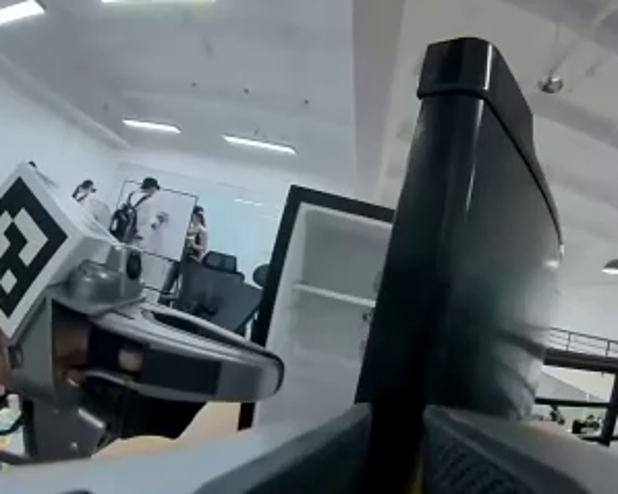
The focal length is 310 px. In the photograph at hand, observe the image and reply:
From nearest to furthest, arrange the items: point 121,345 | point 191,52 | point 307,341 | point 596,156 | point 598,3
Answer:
point 121,345 → point 307,341 → point 598,3 → point 596,156 → point 191,52

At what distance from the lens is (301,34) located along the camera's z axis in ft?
11.630

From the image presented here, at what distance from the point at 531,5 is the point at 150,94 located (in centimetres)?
659.0

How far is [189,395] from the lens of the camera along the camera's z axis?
16.5 cm

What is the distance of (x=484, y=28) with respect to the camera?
7.845ft

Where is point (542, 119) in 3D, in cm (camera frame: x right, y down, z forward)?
(292.5, -174.0, 318.2)

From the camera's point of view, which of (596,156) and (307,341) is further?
(596,156)

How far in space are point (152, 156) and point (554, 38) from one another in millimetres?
7912

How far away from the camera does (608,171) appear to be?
11.287 feet

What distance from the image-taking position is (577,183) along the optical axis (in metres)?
4.142

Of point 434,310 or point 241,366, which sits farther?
point 241,366

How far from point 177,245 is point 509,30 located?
16.771 feet

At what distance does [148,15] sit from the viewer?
145.61 inches

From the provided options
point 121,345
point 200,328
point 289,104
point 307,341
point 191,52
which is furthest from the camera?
point 289,104

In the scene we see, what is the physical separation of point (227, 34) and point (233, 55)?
0.441 metres

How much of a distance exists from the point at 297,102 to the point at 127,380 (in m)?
5.606

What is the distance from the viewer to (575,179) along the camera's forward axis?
409.5 cm

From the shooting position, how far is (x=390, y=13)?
1.083 m

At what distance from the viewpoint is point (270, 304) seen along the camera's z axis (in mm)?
453

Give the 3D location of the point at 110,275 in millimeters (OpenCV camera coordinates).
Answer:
(-127, 17, 195)

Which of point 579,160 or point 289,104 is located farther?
point 289,104

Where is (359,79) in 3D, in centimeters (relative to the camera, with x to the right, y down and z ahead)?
(24.4, -92.8, 162.2)

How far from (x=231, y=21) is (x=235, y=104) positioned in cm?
218.2
